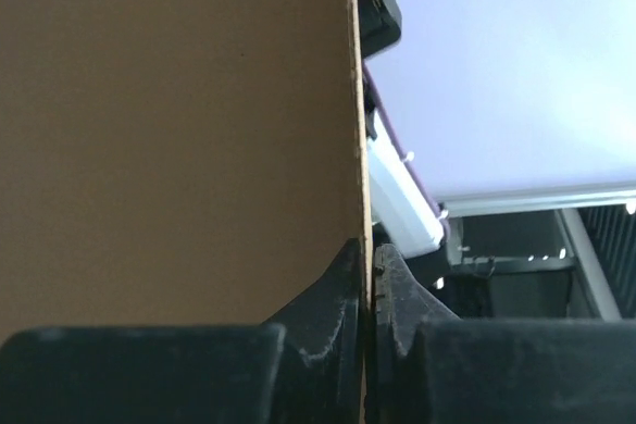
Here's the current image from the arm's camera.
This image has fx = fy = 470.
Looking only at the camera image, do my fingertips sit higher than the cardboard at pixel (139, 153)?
No.
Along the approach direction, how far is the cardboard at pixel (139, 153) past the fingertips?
Along the gripper's pointing direction, the cardboard at pixel (139, 153) lies ahead of the fingertips by 20 millimetres.
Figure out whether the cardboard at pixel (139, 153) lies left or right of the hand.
To center on the cardboard at pixel (139, 153), the arm must translate left.
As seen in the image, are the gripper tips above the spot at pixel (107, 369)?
Yes.
